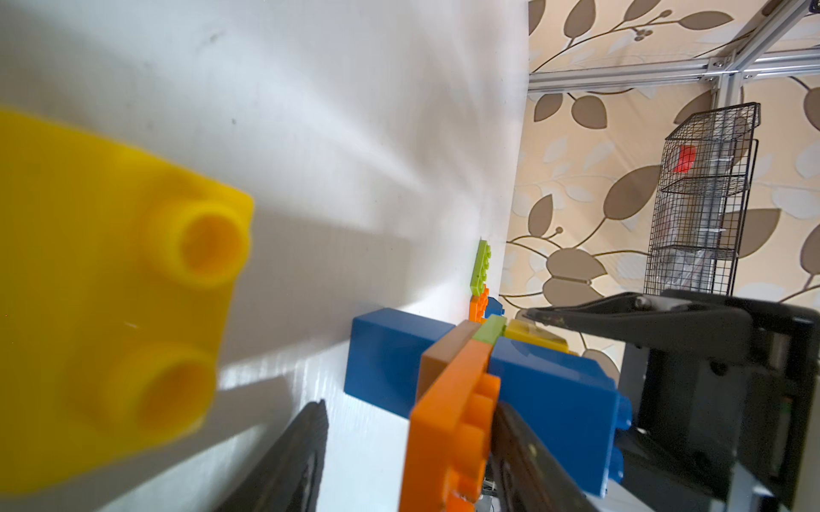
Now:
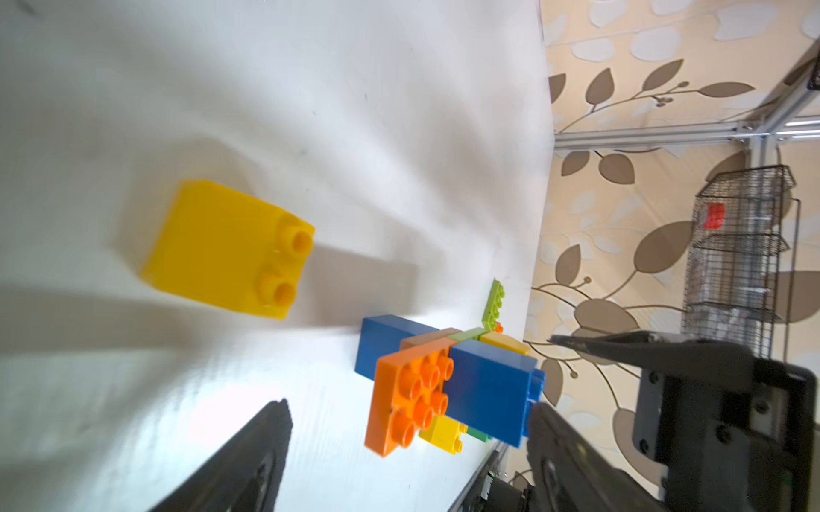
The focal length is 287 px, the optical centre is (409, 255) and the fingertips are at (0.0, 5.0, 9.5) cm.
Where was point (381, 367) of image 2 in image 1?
[419, 427]
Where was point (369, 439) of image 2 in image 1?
out of view
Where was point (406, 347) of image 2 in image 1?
[435, 371]
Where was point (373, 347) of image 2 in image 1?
[368, 358]
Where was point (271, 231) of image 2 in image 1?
[129, 216]
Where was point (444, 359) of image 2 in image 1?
[488, 380]
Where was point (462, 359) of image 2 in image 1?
[507, 373]
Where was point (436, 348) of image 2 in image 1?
[477, 367]
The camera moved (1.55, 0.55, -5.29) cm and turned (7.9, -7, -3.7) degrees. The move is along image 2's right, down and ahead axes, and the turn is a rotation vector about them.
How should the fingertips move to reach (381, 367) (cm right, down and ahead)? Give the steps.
Same point in image 1: (419, 427)
Lens distortion: small
Corrected for the turn = (419, 427) rotated by (-7.9, 7, 3.7) degrees = (443, 490)
Shift in y = 490 - 367 = 123 px
Pixels from centre = 490 - 255 = 235 px
Depth = (focal length * move down - pixels from centre * move ahead) / shift = (287 * 0.55 - 235 * (-5.29)) / 123 = (157.85 - (-1243.15)) / 123 = 1401 / 123 = 11.4 cm
Right of the camera ≈ -1.1 cm
Down from the camera ≈ 4.2 cm
Offset = (right, down, depth) - fingertips = (-1.1, 4.2, 11.4) - (0.0, 5.0, 9.5) = (-1.1, -0.8, 1.9) cm
Between the fingers? no
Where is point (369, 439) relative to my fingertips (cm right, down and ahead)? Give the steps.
Same point in image 1: out of view, so can't triangulate
Depth ≈ 10.5 cm
Right of the camera ≈ -1.5 cm
Down from the camera ≈ 6.4 cm
Offset = (right, down, depth) - fingertips = (-1.5, 6.4, 10.5) - (0.0, 5.0, 9.5) = (-1.5, 1.4, 1.0) cm
Between the fingers? maybe
